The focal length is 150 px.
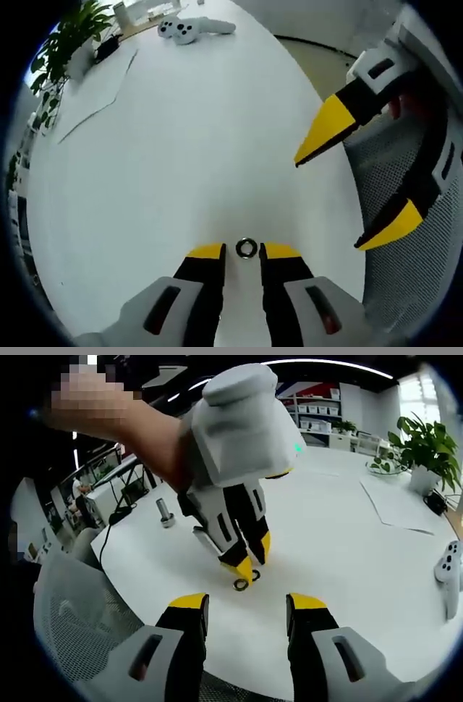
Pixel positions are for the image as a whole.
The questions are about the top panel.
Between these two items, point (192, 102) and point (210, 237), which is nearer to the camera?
point (210, 237)

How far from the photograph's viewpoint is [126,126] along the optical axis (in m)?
0.160

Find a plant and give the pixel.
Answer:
[69,40]

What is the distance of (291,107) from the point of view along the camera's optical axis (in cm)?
17.1

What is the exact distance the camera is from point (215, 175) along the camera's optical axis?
5.76 inches

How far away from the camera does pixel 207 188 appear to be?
0.143 meters

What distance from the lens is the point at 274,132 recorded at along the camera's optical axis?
0.160 metres

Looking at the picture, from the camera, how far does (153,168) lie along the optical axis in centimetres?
14.7

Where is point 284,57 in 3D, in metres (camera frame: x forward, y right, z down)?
(0.203, 0.077, -0.211)

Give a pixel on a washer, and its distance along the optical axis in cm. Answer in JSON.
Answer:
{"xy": [247, 247], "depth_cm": 13.0}

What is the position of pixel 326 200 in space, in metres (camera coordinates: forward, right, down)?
(0.143, 0.091, 0.025)

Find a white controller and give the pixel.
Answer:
(195,28)

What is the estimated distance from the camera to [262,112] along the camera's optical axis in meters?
0.167

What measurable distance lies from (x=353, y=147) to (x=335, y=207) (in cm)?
8.2

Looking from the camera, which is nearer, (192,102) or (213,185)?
(213,185)

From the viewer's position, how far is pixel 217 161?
150 millimetres

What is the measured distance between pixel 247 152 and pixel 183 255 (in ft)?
0.397

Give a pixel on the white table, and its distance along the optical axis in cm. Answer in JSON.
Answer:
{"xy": [181, 144], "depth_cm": 15.4}

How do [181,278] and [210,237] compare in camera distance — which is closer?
[181,278]

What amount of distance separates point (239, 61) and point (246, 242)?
24.9 cm

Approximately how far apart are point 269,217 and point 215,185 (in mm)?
60
